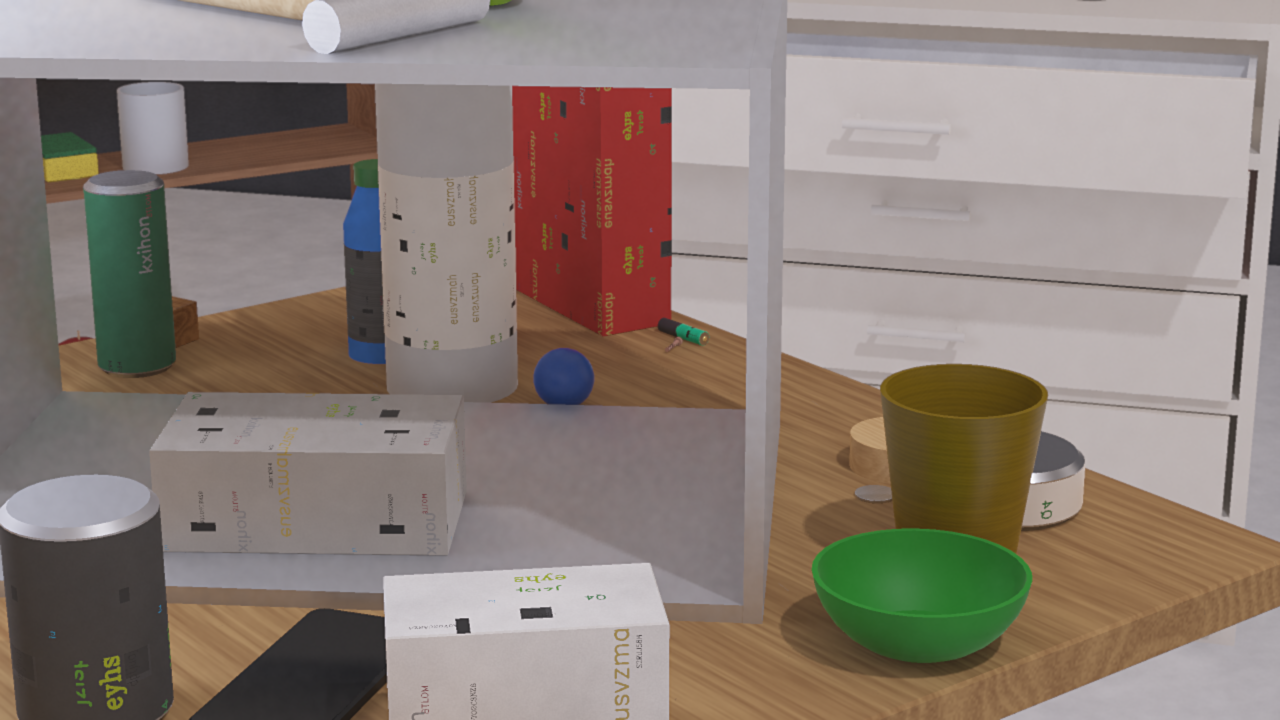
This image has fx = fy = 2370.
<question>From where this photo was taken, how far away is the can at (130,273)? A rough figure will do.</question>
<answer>1.6 m</answer>
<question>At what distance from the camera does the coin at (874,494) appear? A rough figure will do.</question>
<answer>1.4 m</answer>
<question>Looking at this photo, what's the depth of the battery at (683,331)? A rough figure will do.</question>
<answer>1.7 m</answer>
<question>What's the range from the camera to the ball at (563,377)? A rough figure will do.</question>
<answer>1.5 m</answer>
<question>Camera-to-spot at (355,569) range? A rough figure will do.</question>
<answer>1.3 m</answer>
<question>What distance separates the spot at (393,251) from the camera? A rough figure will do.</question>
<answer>1.5 m</answer>
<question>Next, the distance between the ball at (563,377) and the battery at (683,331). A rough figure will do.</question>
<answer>0.2 m</answer>
